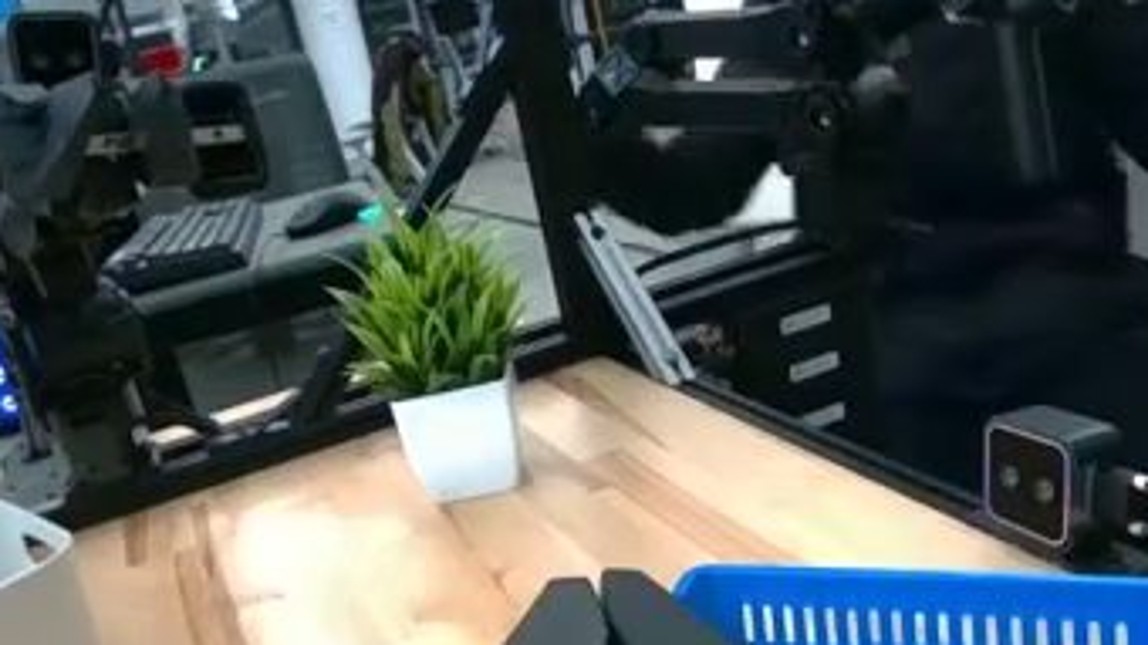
how long the small green potted plant seen at [430, 312] is?
a: 15.3 cm
b: 8.5 cm
Answer:
a
Is the small green potted plant seen at [430, 312]'s width under 5 cm?
a: No
b: Yes
Answer:
a
Checking: how far is the small green potted plant seen at [430, 312] from my camera right now?
a: 58.6 cm
b: 30.0 cm
Answer:
a
